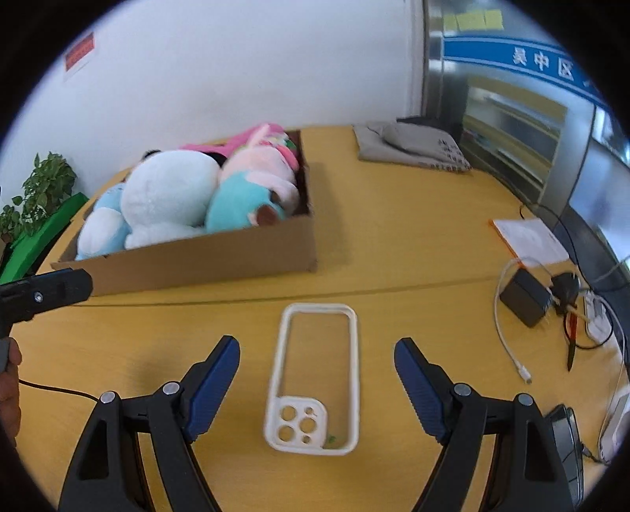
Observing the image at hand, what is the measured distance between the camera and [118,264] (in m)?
0.239

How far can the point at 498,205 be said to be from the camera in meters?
0.415

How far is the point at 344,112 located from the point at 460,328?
2.890 feet

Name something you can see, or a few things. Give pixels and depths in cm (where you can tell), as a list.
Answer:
- black charger (526,297)
- grey folded bag (410,148): 52.7 cm
- white phone case (315,374): 21.3 cm
- potted plant (43,193)
- counter (394,252): 31.9 cm
- white cable (523,372)

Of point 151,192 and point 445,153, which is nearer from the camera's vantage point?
point 151,192

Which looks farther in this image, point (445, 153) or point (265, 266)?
point (445, 153)

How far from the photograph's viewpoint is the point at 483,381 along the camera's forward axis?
18.8 centimetres

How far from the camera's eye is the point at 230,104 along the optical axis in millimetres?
718

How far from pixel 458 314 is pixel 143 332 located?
15.17 inches

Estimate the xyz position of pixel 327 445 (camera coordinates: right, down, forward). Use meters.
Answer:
(0.009, 0.145, 0.166)

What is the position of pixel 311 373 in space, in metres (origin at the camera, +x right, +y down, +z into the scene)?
(-0.005, 0.095, 0.213)

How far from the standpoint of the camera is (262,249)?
0.260 m

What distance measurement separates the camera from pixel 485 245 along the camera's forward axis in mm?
325

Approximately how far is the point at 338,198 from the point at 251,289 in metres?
0.235

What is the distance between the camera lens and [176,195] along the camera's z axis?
254mm

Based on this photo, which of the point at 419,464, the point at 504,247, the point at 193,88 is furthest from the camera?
the point at 193,88

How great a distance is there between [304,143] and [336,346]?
0.631 m

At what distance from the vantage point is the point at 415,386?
88 mm
